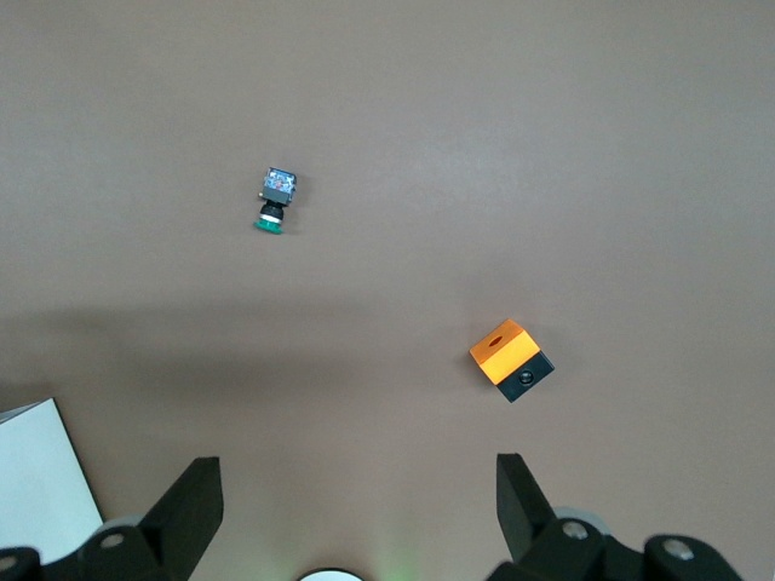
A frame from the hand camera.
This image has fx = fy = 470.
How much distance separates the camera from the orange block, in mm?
576mm
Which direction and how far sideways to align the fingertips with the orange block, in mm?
158mm right
